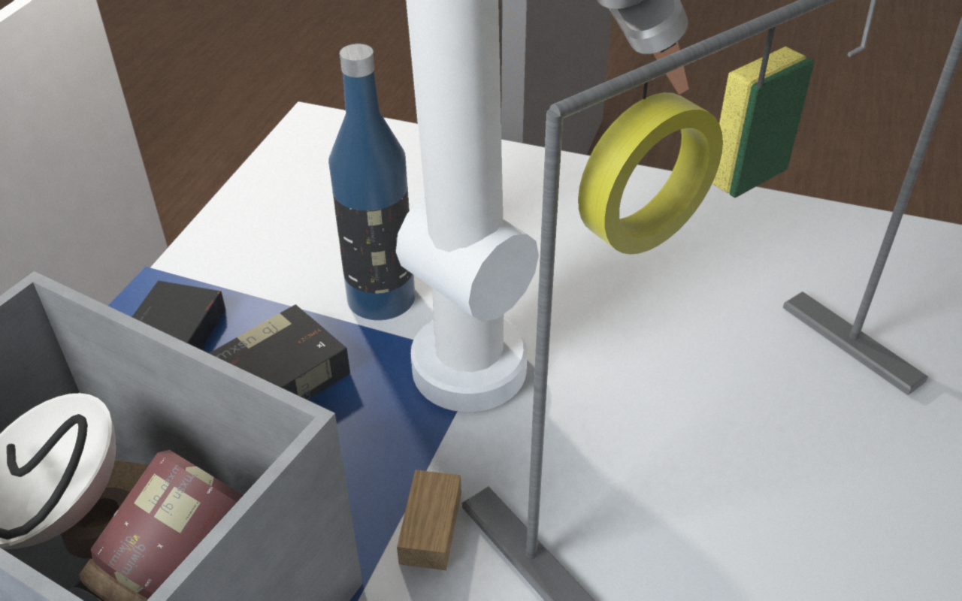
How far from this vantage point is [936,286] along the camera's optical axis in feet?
3.618

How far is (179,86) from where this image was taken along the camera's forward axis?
3.201 metres

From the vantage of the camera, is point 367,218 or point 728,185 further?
point 367,218

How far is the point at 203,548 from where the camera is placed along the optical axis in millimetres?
604

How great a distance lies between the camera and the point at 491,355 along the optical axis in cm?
96.0

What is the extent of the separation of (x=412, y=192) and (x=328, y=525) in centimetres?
58.6

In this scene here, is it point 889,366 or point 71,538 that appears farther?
point 889,366

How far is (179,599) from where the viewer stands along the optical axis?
1.939 ft

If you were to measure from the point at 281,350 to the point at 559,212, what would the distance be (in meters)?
0.403

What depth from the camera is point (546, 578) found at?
32.35 inches

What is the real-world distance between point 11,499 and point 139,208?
0.943 metres

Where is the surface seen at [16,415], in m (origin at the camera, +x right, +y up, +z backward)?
(-0.386, -0.095, -0.818)

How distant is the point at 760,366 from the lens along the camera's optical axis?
1.015 meters

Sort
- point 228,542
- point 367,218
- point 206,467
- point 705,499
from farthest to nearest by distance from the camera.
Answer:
point 367,218
point 705,499
point 206,467
point 228,542

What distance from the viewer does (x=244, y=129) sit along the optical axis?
3.011 metres

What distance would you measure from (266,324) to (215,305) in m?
0.080

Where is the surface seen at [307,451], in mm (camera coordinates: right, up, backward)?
(-118, -103, -667)
